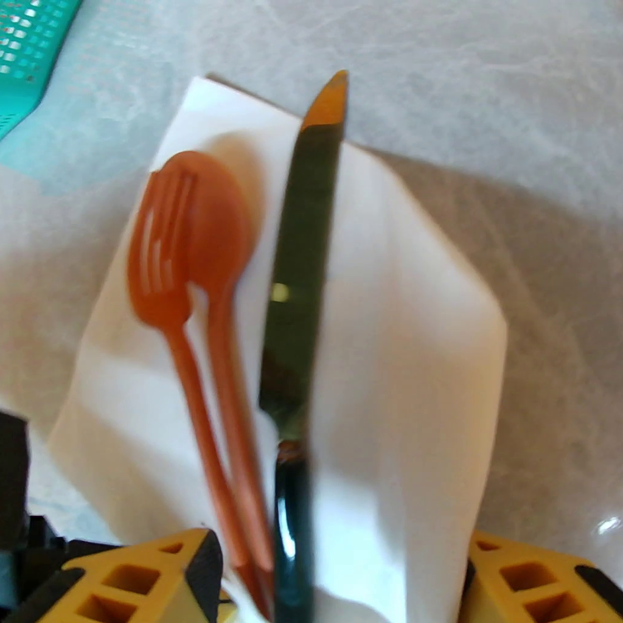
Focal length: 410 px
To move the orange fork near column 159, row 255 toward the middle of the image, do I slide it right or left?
right
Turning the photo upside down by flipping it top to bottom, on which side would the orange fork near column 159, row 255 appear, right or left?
left
